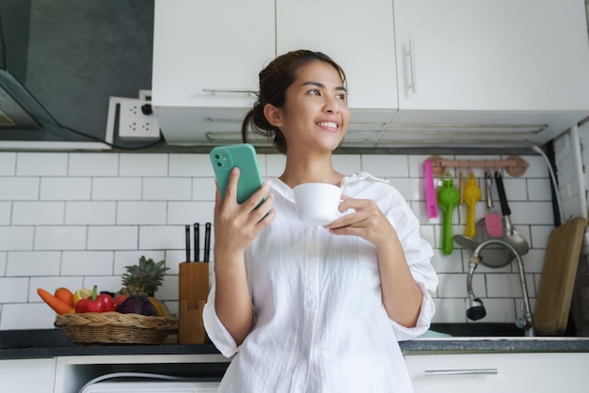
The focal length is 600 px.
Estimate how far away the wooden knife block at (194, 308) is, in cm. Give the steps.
Edges: (194, 261), (193, 344)
Physical size ≈ 25.8 cm
Size in the image = √((194 − 193)² + (344 − 261)²) = 83 px
Distance = focal length × physical size / size in the image = 600 × 25.8 / 83 = 186.5 cm
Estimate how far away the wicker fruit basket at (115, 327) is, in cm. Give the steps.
Edges: (54, 324), (177, 324)
Physical size ≈ 33.4 cm
Size in the image = 177 − 54 = 123 px
Distance = focal length × physical size / size in the image = 600 × 33.4 / 123 = 162.9 cm
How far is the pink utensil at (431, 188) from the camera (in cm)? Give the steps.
Edges: (427, 158), (433, 218)
Physical size ≈ 23.2 cm
Size in the image = √((433 − 427)² + (218 − 158)²) = 60 px
Distance = focal length × physical size / size in the image = 600 × 23.2 / 60 = 232.0 cm
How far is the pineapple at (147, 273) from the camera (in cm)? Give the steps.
Edges: (121, 276), (164, 276)
Physical size ≈ 14.6 cm
Size in the image = 164 − 121 = 43 px
Distance = focal length × physical size / size in the image = 600 × 14.6 / 43 = 203.7 cm
